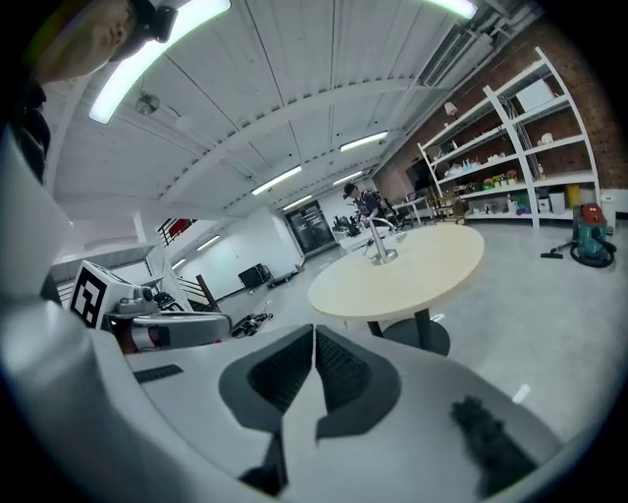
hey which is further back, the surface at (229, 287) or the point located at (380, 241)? The surface at (229, 287) is more distant.
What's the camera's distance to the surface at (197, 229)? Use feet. Depth: 13 feet.
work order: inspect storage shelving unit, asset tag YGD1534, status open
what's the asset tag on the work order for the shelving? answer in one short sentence the asset tag is YGD1534.
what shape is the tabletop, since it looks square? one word round
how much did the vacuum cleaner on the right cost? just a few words can't tell from the photo
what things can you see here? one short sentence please there's a round table, white shelves full of items, a vacuum cleaner, ceiling lights, a black and white marker, people and a dark gripper.
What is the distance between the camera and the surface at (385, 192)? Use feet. Looks like 18 feet.
